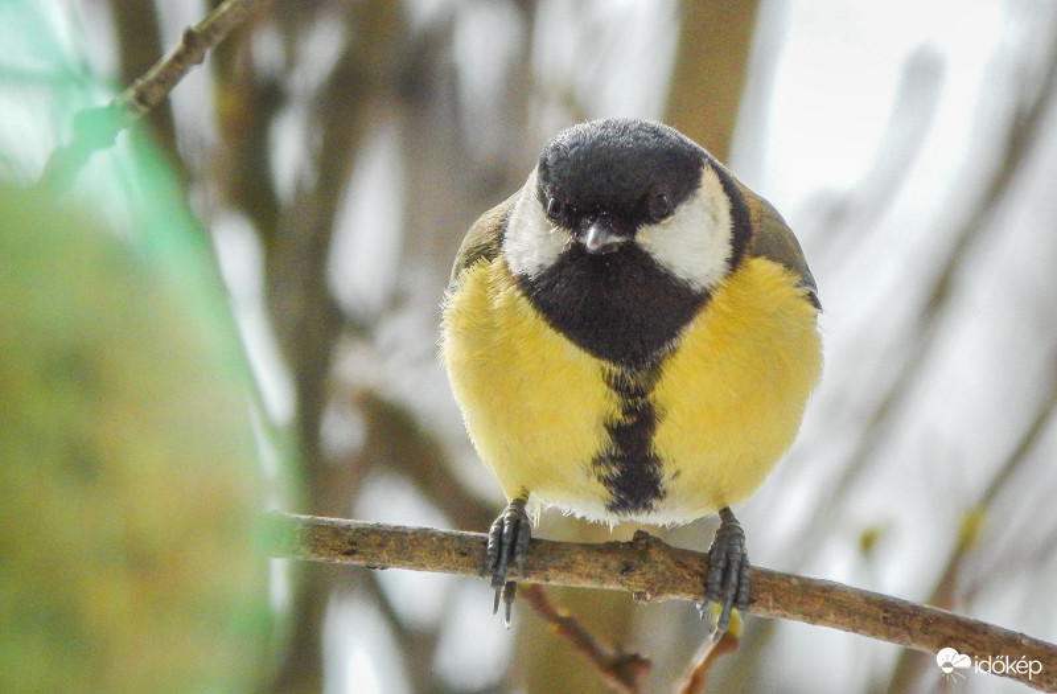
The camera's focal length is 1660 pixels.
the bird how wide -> Around 0.064 metres
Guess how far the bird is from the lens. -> Around 0.275 metres
